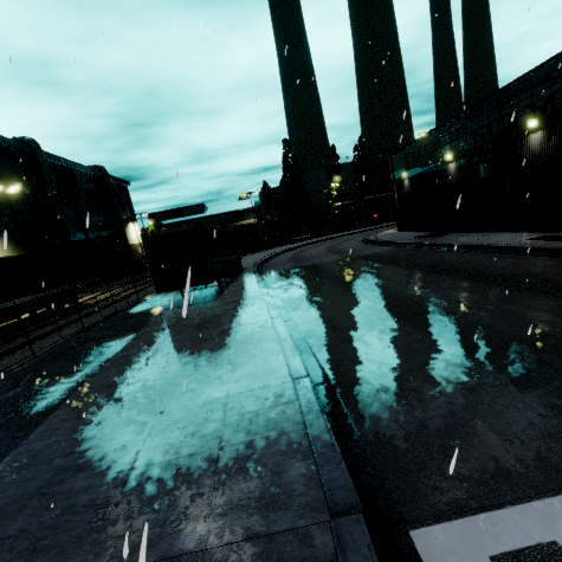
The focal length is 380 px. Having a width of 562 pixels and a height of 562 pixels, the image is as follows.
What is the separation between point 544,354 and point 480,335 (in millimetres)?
1573

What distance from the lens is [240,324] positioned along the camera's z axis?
1259 cm

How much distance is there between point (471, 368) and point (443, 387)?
886 millimetres

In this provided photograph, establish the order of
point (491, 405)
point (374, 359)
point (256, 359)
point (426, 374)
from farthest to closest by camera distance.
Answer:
point (256, 359) → point (374, 359) → point (426, 374) → point (491, 405)

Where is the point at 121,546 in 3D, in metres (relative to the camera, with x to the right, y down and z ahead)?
(-1.64, 2.75, 3.77)

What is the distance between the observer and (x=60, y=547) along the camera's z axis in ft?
12.9

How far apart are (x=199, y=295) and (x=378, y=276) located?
10.2 metres

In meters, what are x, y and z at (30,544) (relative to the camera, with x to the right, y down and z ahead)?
(-2.76, 2.93, 4.09)

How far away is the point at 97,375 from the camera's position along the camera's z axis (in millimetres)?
10115

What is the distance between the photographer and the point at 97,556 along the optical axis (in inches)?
145

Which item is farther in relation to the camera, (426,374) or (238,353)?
(238,353)

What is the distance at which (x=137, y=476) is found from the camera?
4980 mm

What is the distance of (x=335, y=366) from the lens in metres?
8.03

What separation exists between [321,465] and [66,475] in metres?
3.78

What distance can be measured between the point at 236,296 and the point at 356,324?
30.3ft

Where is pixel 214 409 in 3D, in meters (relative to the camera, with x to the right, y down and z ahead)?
(-1.15, 2.29, 6.52)

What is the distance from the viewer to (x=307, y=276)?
22959 mm

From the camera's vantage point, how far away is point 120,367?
10463mm

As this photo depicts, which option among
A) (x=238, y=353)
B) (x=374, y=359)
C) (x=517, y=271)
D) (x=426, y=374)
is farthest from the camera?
(x=517, y=271)

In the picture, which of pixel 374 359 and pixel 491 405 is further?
pixel 374 359

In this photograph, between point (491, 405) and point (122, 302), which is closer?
point (491, 405)

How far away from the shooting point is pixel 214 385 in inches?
303

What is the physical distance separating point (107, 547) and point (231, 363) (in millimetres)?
5118
